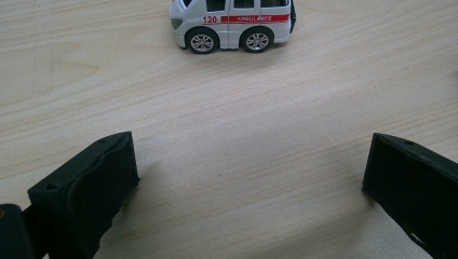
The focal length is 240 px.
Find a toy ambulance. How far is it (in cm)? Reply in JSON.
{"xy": [232, 24], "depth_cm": 11.2}
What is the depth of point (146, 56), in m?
0.126
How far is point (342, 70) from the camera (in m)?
0.121
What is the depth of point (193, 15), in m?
0.108
